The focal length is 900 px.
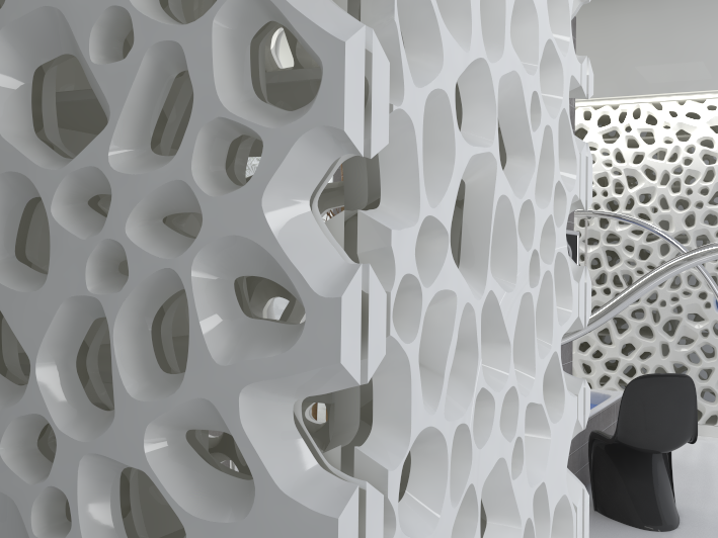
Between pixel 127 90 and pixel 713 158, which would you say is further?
pixel 713 158

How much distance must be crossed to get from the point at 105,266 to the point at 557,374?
1.05 m

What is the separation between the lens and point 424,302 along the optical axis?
49.8 inches

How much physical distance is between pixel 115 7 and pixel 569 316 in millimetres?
1198

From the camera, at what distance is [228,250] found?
114 centimetres

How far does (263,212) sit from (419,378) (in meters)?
0.34

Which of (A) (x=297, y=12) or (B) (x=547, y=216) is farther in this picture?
(B) (x=547, y=216)

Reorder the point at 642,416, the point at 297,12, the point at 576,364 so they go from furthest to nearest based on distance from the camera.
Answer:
the point at 576,364
the point at 642,416
the point at 297,12

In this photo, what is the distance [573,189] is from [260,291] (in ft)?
3.05

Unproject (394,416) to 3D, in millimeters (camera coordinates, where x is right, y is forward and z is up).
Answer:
(49, 1233, -201)

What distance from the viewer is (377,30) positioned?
118 centimetres

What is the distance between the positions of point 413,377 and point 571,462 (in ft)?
13.8

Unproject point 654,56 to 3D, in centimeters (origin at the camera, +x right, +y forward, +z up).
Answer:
(267, 799, 193)

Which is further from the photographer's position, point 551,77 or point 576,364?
point 576,364

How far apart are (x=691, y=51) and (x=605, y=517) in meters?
4.65

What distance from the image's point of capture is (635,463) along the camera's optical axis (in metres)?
5.10

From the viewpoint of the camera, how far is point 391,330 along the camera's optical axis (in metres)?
1.17

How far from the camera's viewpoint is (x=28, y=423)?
1.32m

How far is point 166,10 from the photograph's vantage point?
4.35 feet

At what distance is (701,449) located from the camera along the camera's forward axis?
22.5ft

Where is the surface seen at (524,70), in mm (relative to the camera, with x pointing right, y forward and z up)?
(308, 1660, 372)

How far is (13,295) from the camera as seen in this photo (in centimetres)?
130

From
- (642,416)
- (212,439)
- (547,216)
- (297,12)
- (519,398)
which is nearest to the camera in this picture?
(297,12)
